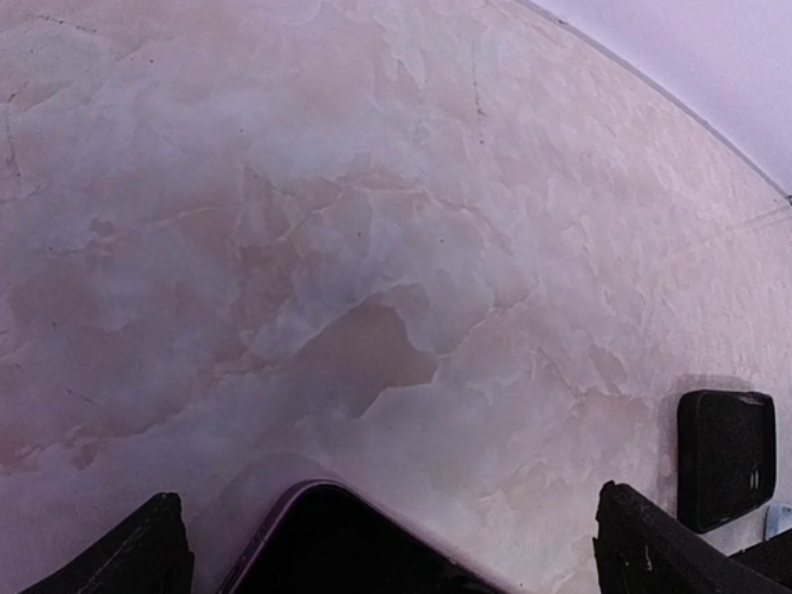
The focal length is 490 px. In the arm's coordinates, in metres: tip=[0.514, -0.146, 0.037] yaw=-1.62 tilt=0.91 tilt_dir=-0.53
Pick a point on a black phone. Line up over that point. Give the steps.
Black phone: at (326, 550)
Going straight down, the gripper lands at: (337, 508)
Gap right in the picture ≈ -0.005 m
Gap up in the picture ≈ -0.010 m
Picture right, in the arm's axes = (cos(yaw), sin(yaw)) = (cos(-1.62), sin(-1.62)) = (-0.049, -0.999)
Picture up, in the arm's axes = (-sin(yaw), cos(yaw)) = (0.999, -0.049)
Move = gap right × picture right + gap up × picture up = -0.005 × (-0.049, -0.999) + (-0.010) × (0.999, -0.049) = (-0.010, 0.005) m
Target = tip + move = (0.514, -0.146) + (-0.010, 0.005) = (0.504, -0.141) m
Distance to move = √((-0.010)² + 0.005²) = 0.011 m
Lined up already (within 0.02 m)? 0.011 < 0.02, so yes
